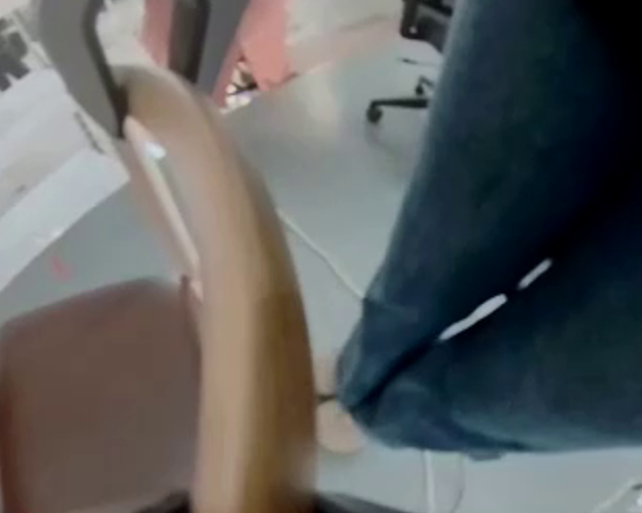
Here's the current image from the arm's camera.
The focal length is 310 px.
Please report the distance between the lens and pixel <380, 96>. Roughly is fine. 1.4 m
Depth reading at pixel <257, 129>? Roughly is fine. 1.2 m
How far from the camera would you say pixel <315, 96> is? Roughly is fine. 1.4 m
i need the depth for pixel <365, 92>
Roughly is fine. 1.4 m
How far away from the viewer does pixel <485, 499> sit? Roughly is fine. 0.6 m
